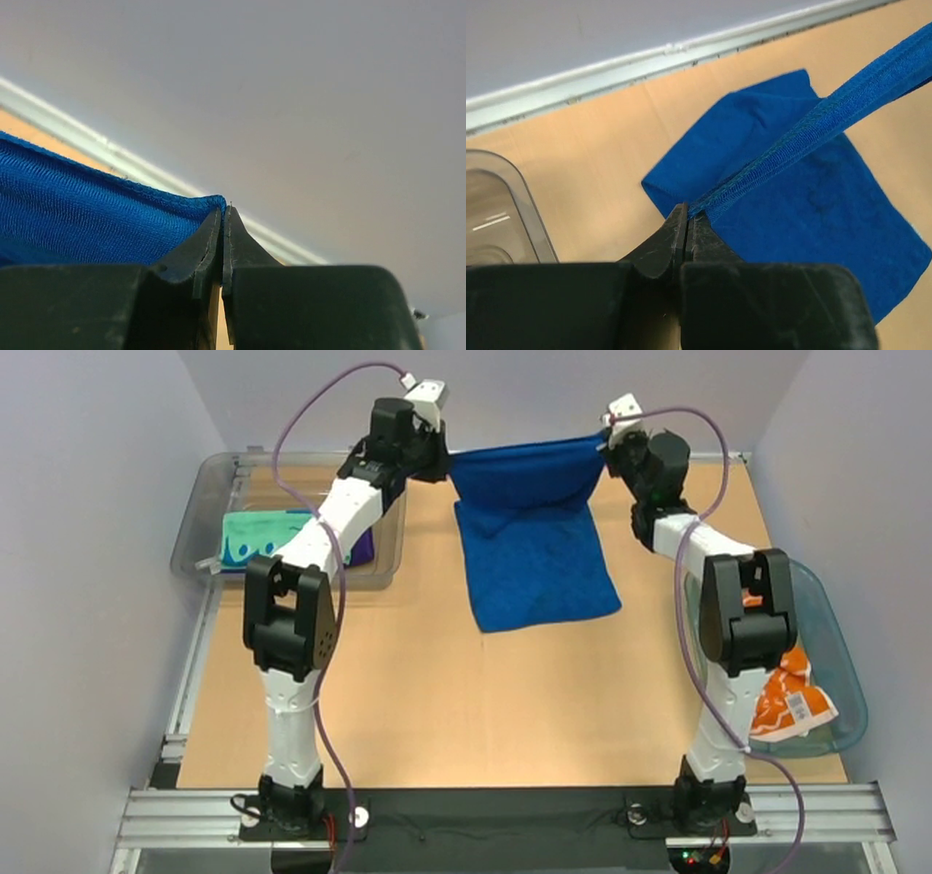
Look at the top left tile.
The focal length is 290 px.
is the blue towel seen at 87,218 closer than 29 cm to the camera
yes
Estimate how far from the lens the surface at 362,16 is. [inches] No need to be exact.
9 in
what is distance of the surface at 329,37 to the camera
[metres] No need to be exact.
0.24 m
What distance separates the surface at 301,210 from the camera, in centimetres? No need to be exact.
38 cm
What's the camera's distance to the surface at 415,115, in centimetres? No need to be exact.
26 cm
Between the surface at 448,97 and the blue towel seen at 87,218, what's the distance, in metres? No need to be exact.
0.29 m
